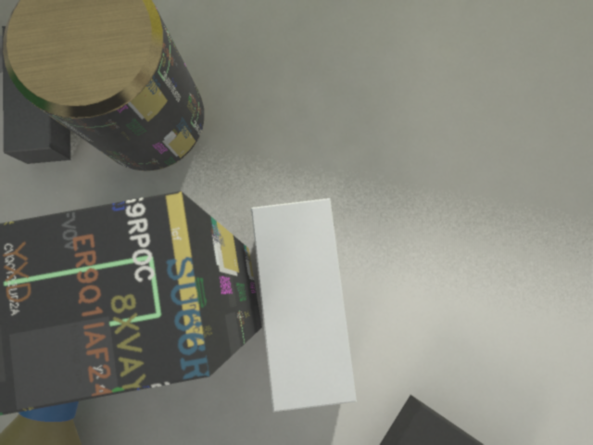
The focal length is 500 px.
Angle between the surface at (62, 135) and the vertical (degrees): 0°
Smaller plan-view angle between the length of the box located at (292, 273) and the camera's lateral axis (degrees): 83°
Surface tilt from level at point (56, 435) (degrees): 57°
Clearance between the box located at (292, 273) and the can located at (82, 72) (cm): 7 cm
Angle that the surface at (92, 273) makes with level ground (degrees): 0°
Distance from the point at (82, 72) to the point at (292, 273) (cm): 14 cm
